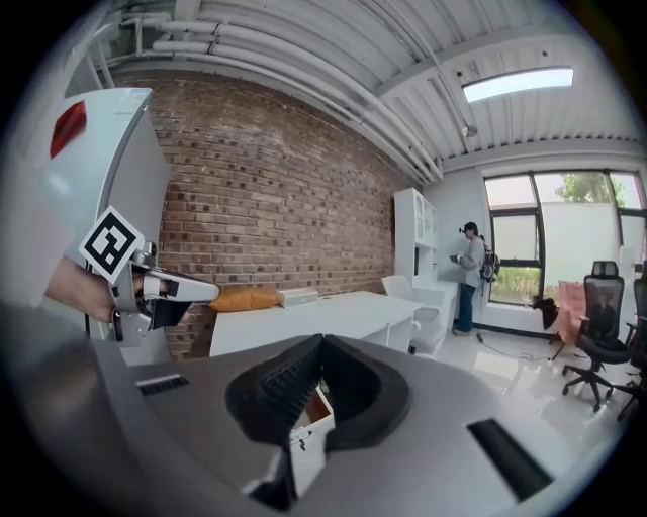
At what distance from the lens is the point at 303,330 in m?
0.631

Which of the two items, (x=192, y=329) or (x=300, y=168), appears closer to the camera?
(x=192, y=329)

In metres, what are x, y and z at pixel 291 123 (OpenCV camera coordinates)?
(-0.281, -1.138, 1.007)

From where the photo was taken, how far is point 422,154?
5.423 ft

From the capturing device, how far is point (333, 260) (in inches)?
50.70

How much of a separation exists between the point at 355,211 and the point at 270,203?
81.4cm

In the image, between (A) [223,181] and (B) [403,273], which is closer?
(A) [223,181]

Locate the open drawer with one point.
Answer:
(308,409)

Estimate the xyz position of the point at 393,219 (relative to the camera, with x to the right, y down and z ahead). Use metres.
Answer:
(0.885, -0.523, 1.847)

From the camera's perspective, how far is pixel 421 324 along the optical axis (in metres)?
1.269

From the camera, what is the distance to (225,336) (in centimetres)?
49.6

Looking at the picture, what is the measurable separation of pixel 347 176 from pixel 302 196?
569 mm

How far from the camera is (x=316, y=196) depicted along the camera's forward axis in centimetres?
117.6

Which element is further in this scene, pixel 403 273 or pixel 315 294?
pixel 403 273

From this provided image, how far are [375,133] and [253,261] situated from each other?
1.867 m

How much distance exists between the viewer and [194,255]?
28.07 inches

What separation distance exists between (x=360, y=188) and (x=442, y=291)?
1351mm

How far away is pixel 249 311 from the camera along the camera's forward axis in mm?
767
